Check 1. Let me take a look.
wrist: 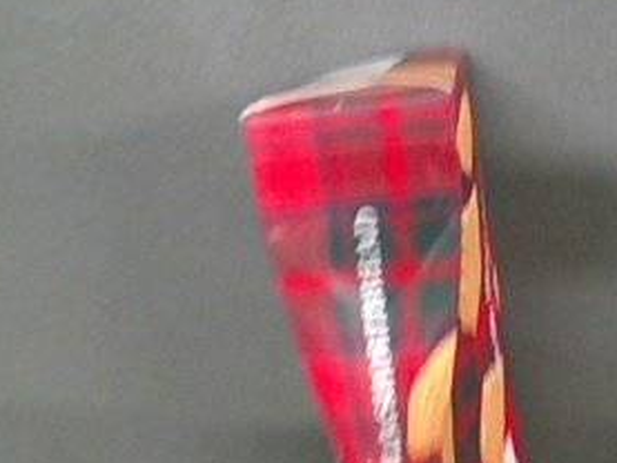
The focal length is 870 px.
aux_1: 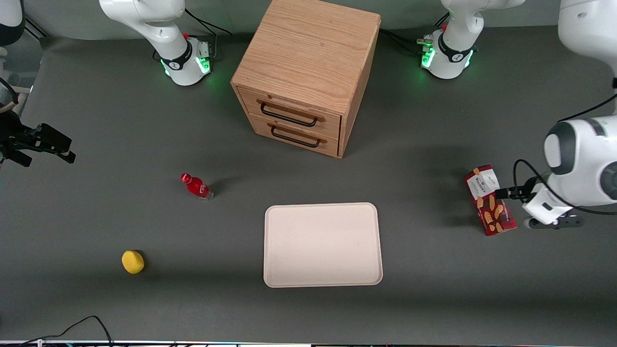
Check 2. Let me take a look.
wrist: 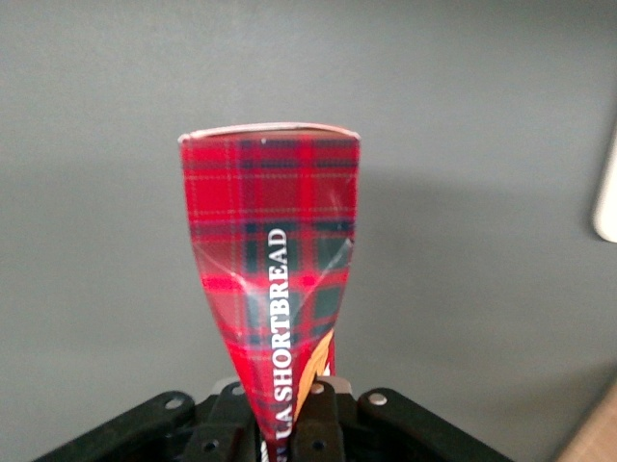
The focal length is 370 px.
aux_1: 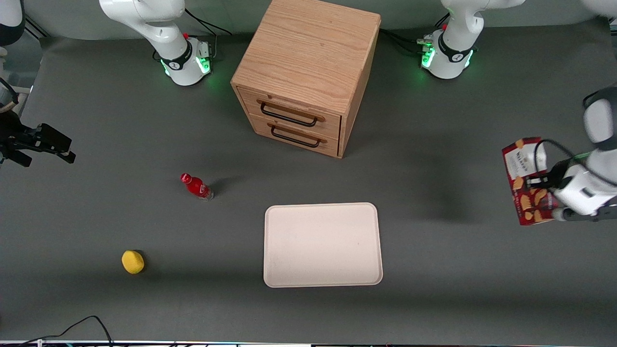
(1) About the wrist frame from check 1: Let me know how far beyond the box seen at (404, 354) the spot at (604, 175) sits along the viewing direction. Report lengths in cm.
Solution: ~8.9 centimetres.
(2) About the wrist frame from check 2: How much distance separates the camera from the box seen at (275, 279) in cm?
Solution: ~8.9 centimetres.
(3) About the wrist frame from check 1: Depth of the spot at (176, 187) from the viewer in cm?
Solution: ~28.0 centimetres.
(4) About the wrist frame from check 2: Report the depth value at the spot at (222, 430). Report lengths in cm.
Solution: ~9.1 centimetres.
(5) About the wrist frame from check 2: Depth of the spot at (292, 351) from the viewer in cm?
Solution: ~9.3 centimetres.
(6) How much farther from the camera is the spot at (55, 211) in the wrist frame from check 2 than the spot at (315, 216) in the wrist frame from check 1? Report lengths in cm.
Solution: 28.1 centimetres.
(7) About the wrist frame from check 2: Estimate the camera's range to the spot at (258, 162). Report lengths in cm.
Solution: ~8.4 centimetres.
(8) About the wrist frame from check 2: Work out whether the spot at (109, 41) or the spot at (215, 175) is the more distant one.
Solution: The spot at (109, 41).
